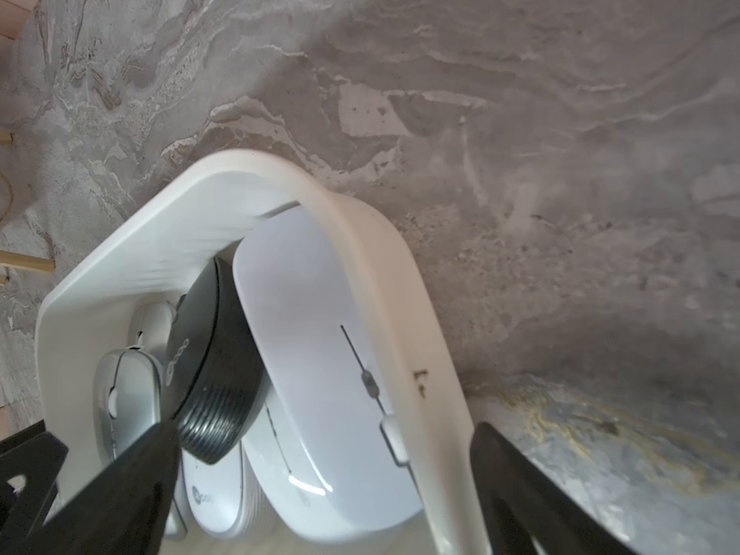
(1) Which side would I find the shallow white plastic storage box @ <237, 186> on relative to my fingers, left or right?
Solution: left
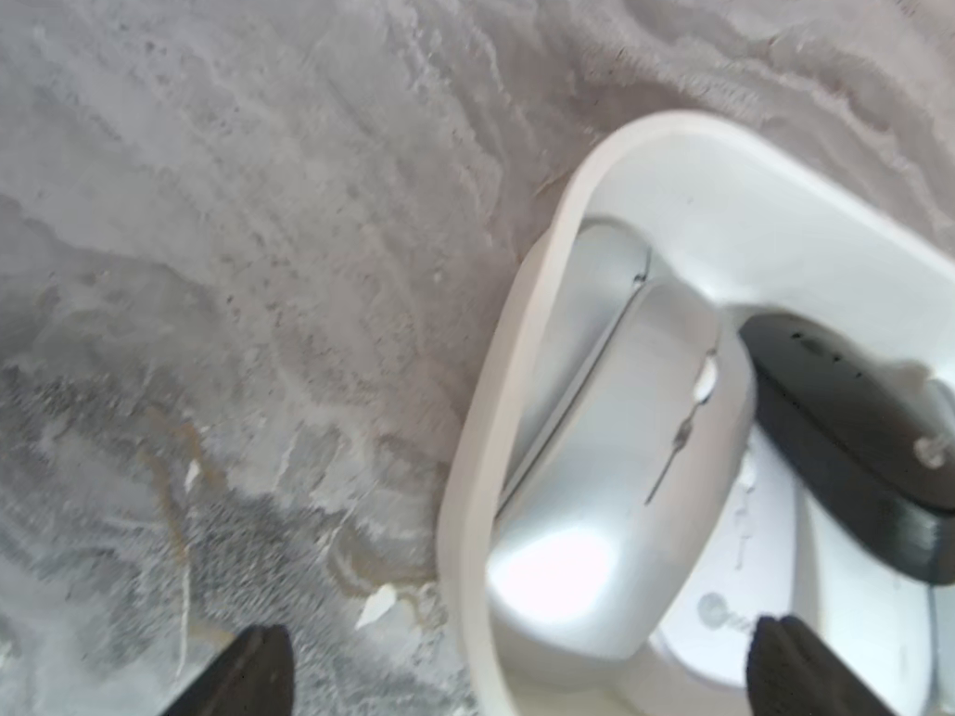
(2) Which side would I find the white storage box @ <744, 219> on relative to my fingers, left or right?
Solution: right
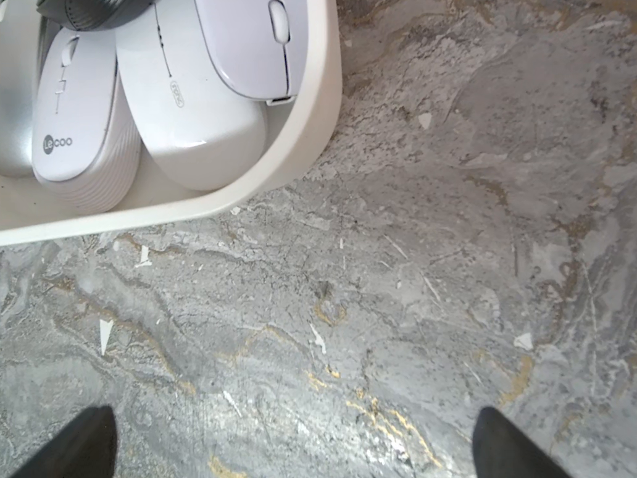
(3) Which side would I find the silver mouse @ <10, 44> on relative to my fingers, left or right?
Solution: left
